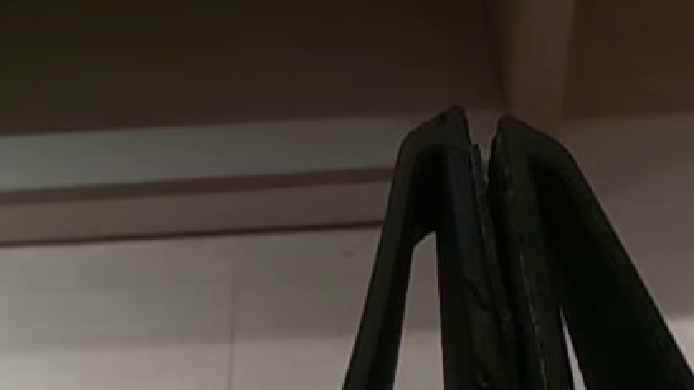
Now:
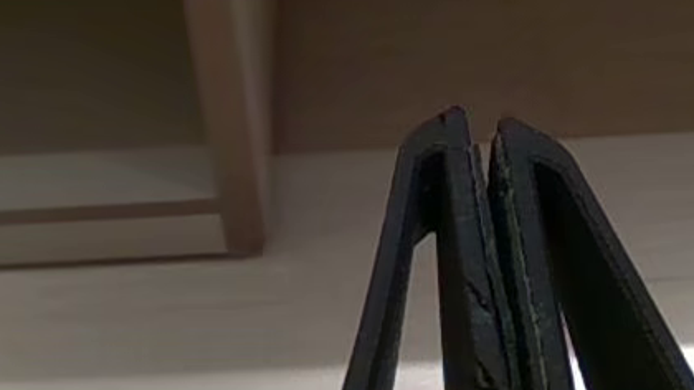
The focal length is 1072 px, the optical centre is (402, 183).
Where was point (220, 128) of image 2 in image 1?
[531, 88]
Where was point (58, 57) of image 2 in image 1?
[318, 27]
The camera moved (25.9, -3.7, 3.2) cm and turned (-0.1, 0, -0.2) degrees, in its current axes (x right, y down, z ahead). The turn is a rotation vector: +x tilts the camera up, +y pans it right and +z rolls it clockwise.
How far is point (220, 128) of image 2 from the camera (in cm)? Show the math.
In image 1: (531, 88)
Lens distortion: small
Without the rotation = (531, 88) rotated by (0.1, 0, 0.2) degrees = (531, 87)
Shift in x = 531 - 220 = 311 px
Pixels from centre = 531 - 402 = 129 px
Depth = (focal length * move right - pixels from centre * move ahead) / shift = (1072 * 25.9 - 129 * 3.2) / 311 = (27764.8 - 412.8) / 311 = 27352 / 311 = 87.9 cm
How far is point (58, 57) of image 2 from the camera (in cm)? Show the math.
In image 1: (318, 27)
Lens distortion: small
Without the rotation = (318, 27) rotated by (0.1, 0, 0.2) degrees = (319, 25)
Shift in x = 319 - 58 = 261 px
Pixels from centre = 319 - 402 = -83 px
Depth = (focal length * move right - pixels from centre * move ahead) / shift = (1072 * 25.9 - (-83) * 3.2) / 261 = (27764.8 - (-265.6)) / 261 = 28030.4 / 261 = 107.4 cm
